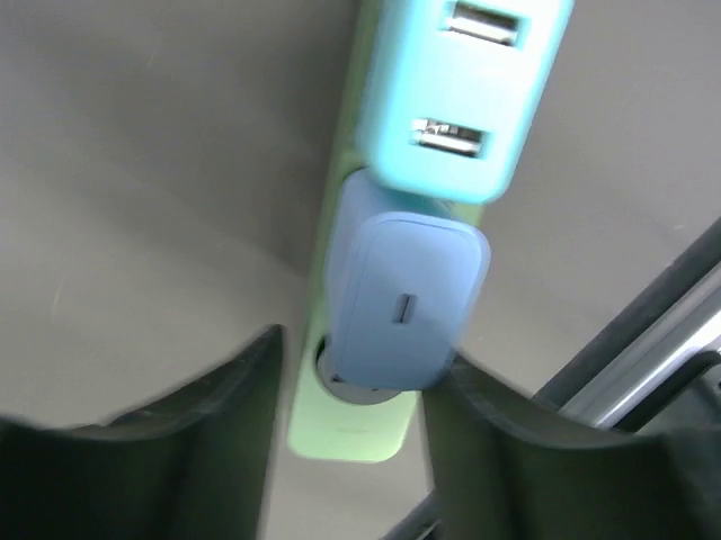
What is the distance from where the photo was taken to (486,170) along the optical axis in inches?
3.33

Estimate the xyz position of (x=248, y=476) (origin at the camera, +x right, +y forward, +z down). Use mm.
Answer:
(-24, 94, 44)

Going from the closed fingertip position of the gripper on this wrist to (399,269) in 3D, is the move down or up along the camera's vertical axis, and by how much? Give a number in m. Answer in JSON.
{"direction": "up", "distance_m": 0.021}

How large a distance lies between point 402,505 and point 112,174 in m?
0.20

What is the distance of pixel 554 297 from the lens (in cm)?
18.6

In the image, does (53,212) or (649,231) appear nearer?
(53,212)

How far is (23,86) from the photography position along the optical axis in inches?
5.17

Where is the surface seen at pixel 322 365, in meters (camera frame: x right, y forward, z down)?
(-0.013, 0.150, 0.031)

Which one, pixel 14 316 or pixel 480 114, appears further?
pixel 14 316

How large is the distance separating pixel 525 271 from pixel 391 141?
0.382 feet

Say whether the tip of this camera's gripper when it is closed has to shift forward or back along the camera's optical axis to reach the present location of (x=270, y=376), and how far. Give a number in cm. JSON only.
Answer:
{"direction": "back", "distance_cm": 3.2}

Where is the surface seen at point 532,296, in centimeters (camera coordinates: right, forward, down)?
(7.2, 18.4, 0.9)

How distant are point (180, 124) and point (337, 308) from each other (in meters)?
0.09

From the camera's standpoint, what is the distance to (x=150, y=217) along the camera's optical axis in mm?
152

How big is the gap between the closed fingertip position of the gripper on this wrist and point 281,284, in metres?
0.04

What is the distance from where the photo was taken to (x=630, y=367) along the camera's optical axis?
0.21m

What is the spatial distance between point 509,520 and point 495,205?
12.2 centimetres

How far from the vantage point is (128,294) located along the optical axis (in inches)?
6.42

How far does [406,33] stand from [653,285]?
0.17 m

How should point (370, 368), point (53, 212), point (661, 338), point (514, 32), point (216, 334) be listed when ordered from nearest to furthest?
point (514, 32)
point (370, 368)
point (53, 212)
point (216, 334)
point (661, 338)

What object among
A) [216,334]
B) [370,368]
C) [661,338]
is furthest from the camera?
[661,338]

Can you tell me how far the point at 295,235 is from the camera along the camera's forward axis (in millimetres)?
161

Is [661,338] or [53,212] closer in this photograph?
[53,212]

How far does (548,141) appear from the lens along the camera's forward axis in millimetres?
157

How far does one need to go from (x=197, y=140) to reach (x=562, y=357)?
176 mm

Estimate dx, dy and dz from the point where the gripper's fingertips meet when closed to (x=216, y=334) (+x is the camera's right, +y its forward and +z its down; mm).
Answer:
(-53, 25, 4)

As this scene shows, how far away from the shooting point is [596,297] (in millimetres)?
188
